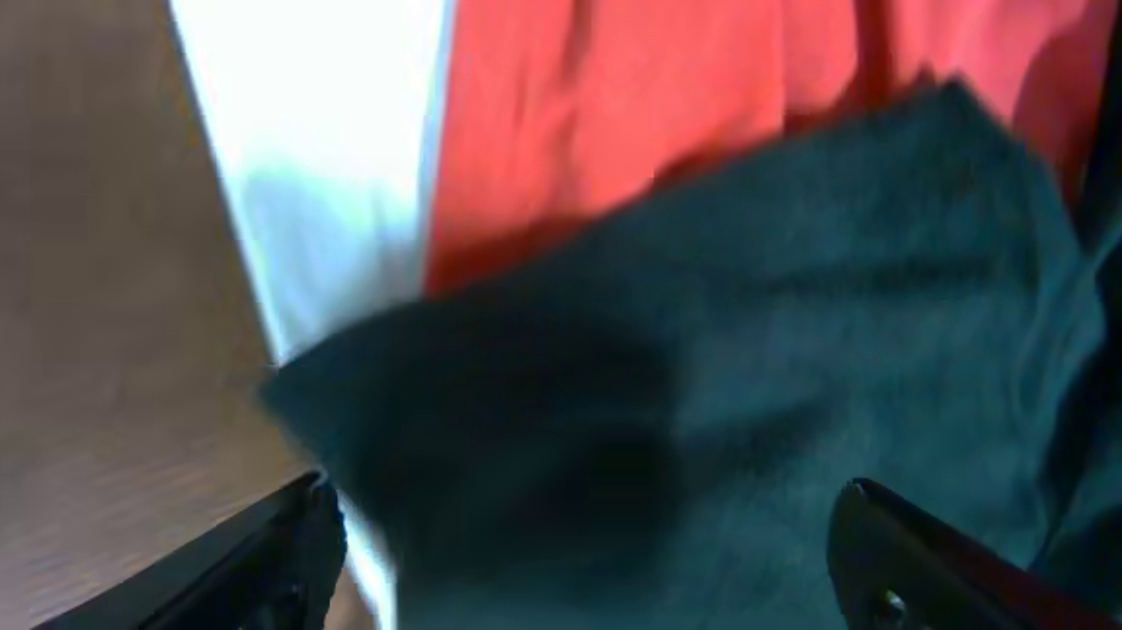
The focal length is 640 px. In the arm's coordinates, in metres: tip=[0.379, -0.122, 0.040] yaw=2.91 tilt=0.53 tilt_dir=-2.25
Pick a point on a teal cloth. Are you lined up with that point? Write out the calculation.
Teal cloth: pixel (750, 377)
Where the gripper would land: (547, 460)
Offset right in the picture ~ 0.044 m
Offset up in the picture ~ 0.015 m
Picture right, in the arm's axes = (cos(yaw), sin(yaw)) = (cos(2.91), sin(2.91)) = (-0.973, 0.230)
Picture up, in the arm's axes = (-sin(yaw), cos(yaw)) = (-0.230, -0.973)
Move = offset right * picture right + offset up * picture up = 0.044 * (-0.973, 0.230) + 0.015 * (-0.230, -0.973) = (-0.046, -0.004) m
New position = tip + move = (0.379, -0.122) + (-0.046, -0.004) = (0.333, -0.126) m
Distance to move = sqrt((-0.046)**2 + (-0.004)**2) = 0.046 m
Lined up (within 0.02 m)? 0.046 >= 0.02, so no
